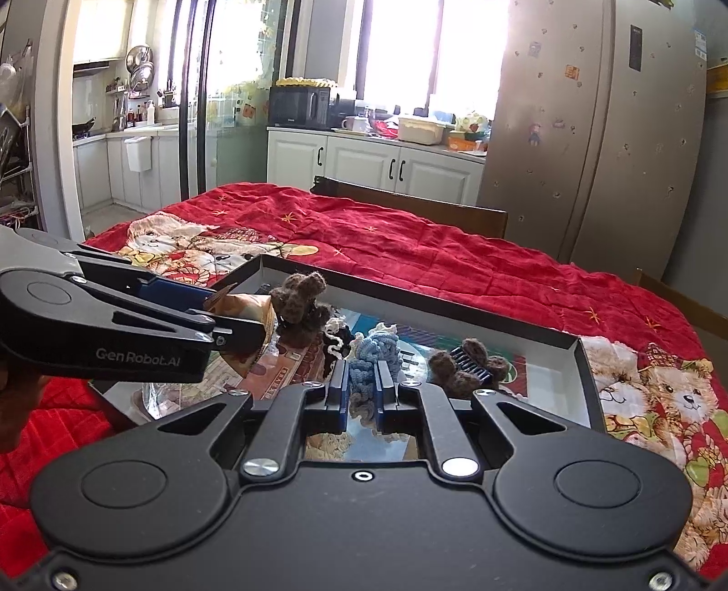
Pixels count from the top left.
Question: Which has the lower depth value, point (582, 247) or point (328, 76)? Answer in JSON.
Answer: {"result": "point (582, 247)"}

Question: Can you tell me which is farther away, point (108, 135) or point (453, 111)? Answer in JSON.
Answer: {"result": "point (108, 135)"}

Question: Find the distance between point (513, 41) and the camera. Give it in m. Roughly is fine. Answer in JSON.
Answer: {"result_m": 0.9}

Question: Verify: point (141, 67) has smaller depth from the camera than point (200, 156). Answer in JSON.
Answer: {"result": false}

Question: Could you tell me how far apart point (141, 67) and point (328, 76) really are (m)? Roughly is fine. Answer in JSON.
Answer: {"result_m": 2.4}

